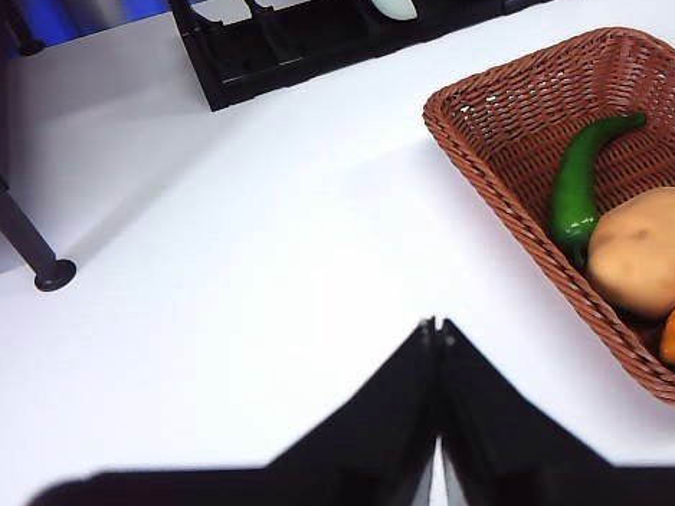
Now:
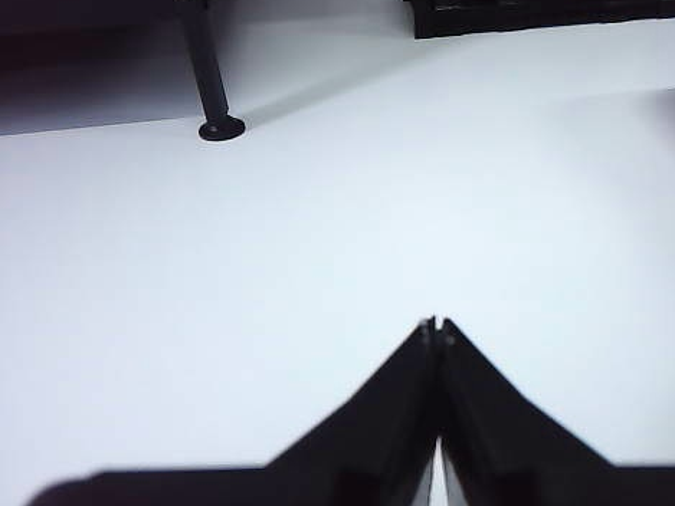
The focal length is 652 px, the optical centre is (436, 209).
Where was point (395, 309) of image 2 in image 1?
[240, 431]
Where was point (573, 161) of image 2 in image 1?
[363, 238]
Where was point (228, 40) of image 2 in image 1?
[31, 151]
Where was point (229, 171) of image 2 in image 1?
[74, 322]
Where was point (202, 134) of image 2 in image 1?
[38, 285]
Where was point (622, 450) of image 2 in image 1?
hidden
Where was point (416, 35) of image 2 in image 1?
[211, 107]
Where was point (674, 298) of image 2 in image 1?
hidden
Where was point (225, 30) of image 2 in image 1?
[24, 137]
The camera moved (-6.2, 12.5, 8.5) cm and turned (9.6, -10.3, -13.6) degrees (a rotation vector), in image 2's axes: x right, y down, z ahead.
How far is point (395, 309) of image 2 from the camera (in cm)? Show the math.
In image 1: (240, 431)
Lens distortion: small
With the camera's turn undone = (240, 431) rotated by (-9.6, 10.3, 13.6) degrees = (293, 506)
Shift in y = 506 - 309 = 197 px
Pixels from centre = 506 - 209 = 297 px
Depth = (focal length * move down - pixels from centre * move ahead) / shift = (652 * 12.5 - 297 * 8.5) / 197 = (8150 - 2524.5) / 197 = 5625.5 / 197 = 28.6 cm
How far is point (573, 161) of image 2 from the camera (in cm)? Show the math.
In image 1: (363, 238)
Lens distortion: small
With the camera's turn undone = (363, 238) rotated by (-9.6, 10.3, 13.6) degrees = (461, 344)
Shift in y = 344 - 161 = 183 px
Pixels from centre = 344 - 209 = 135 px
Depth = (focal length * move down - pixels from centre * move ahead) / shift = (652 * 12.5 - 135 * 8.5) / 183 = (8150 - 1147.5) / 183 = 7002.5 / 183 = 38.3 cm
